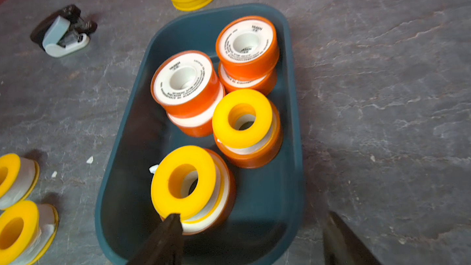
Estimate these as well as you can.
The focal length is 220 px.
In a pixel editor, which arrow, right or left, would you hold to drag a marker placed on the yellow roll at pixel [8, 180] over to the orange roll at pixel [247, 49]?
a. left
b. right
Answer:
b
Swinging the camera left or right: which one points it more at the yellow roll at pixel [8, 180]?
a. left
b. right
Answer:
a
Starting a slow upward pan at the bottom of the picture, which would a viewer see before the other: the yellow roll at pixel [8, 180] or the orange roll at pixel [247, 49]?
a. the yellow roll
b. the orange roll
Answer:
a
